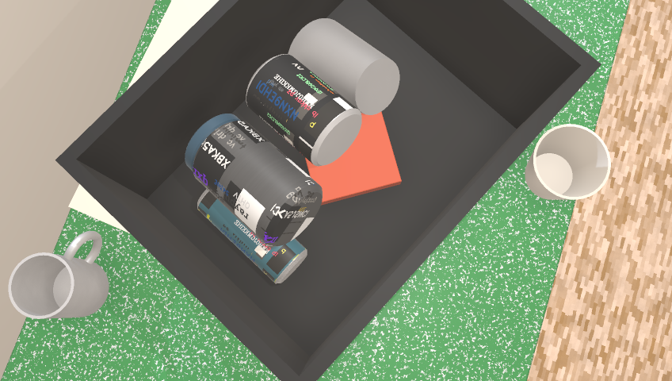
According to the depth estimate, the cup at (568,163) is 798 mm from the camera.
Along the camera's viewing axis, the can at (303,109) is 656 mm out.
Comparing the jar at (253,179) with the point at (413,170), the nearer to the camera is the jar at (253,179).
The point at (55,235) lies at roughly 1467 mm from the camera.
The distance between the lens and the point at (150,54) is 828 mm.
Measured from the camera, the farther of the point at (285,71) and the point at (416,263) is the point at (285,71).
